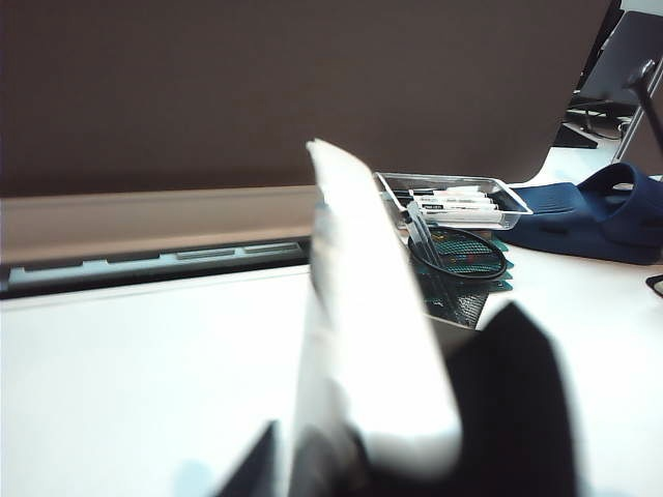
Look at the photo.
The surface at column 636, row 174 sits 63.8 centimeters from the camera.
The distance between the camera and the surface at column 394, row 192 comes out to 58.4 centimeters.
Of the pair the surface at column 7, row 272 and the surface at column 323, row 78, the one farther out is the surface at column 323, row 78.
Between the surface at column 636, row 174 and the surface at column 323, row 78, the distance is 43.9 centimeters.
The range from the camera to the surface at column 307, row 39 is 53.2 centimeters.
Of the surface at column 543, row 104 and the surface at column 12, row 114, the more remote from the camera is the surface at column 543, row 104.
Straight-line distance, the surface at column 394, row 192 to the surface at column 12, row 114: 41.1 centimeters.
